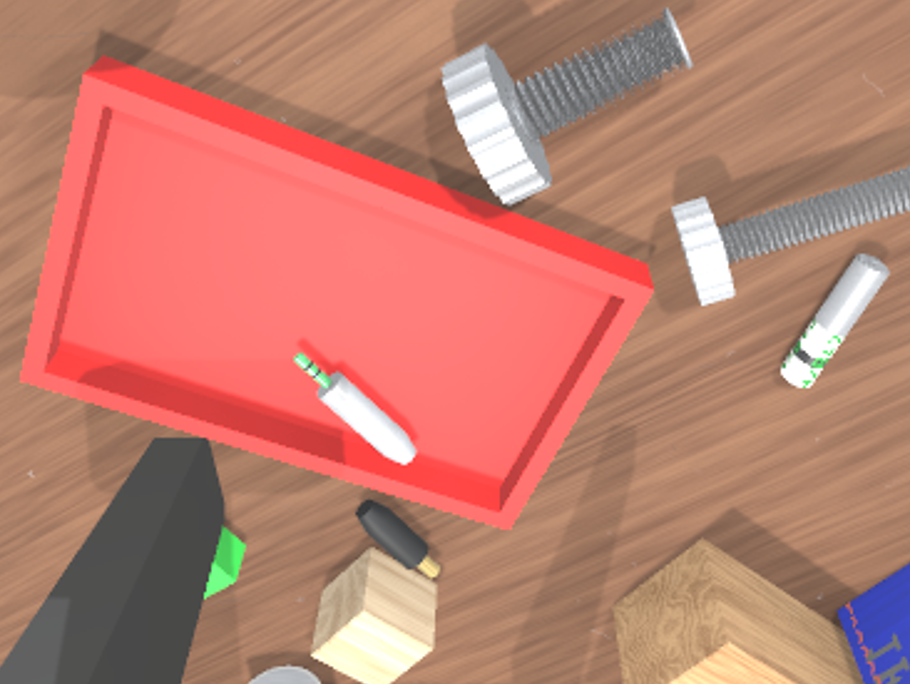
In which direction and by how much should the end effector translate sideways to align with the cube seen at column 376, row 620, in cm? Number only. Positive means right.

-5.4

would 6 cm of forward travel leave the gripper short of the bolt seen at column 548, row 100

yes

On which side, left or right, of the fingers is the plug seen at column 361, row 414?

left

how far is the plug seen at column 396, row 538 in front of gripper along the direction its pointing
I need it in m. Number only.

0.128

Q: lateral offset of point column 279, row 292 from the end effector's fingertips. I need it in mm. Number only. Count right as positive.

-78

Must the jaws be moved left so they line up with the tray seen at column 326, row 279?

yes

